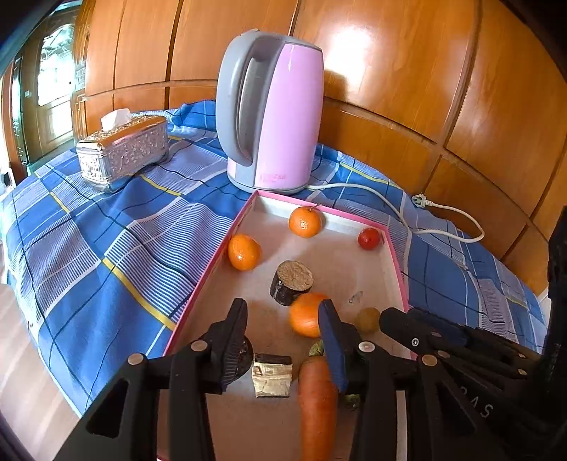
| camera depth of the foil-wrapped block @ (272,374) | 108 millimeters |
| additional distance the red tomato @ (369,238) beyond the dark cut stump @ (292,282) | 83 millimeters |
| farther of the silver tissue box @ (122,153) and the point at (354,166) | The point at (354,166) |
| deeper of the carrot @ (317,404) and the pink kettle @ (273,117) | The pink kettle |
| measured depth of the point at (291,214) | 264 millimeters |
